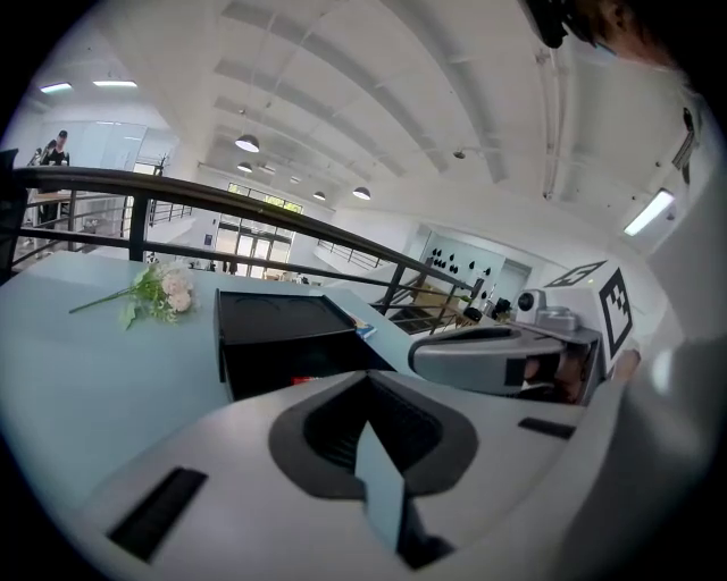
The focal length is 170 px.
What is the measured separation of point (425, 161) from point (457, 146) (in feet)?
3.571

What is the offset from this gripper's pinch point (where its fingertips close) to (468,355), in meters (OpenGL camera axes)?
(0.051, 0.016, 0.025)

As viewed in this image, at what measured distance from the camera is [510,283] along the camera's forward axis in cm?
443.2

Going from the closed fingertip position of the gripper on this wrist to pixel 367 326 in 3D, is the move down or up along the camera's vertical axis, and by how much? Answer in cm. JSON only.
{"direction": "down", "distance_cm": 5.5}

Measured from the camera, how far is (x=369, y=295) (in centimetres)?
356.8

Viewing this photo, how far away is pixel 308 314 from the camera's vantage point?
32.4 centimetres

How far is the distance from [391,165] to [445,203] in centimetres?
193.3

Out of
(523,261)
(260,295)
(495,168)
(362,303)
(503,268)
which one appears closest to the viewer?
(260,295)

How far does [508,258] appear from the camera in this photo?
4418 mm

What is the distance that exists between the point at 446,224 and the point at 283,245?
5388 mm

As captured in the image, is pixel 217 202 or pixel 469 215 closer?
pixel 217 202

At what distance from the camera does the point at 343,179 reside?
5617 millimetres

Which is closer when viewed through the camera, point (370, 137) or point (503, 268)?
point (370, 137)

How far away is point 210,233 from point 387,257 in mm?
6004

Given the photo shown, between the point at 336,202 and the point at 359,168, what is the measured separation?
6.126ft

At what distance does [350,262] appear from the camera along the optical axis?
19.361 feet

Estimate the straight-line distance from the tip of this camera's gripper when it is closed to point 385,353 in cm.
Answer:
33.1

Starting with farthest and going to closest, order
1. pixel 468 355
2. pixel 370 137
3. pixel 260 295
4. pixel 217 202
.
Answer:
pixel 370 137 > pixel 217 202 > pixel 260 295 > pixel 468 355

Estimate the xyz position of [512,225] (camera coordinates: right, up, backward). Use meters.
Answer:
(3.355, 1.450, -3.017)

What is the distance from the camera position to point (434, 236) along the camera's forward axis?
19.214ft

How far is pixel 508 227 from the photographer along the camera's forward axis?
10.153ft

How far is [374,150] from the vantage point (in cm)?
384.0

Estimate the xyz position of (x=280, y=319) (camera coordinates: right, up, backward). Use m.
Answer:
(-0.143, -0.051, -0.272)

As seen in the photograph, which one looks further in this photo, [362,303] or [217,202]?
[362,303]

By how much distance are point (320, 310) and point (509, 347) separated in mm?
336

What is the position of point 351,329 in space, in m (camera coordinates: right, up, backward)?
(-0.025, -0.080, -0.334)

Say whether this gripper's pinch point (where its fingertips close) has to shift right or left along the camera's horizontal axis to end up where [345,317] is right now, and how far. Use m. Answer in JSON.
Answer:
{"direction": "left", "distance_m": 0.047}
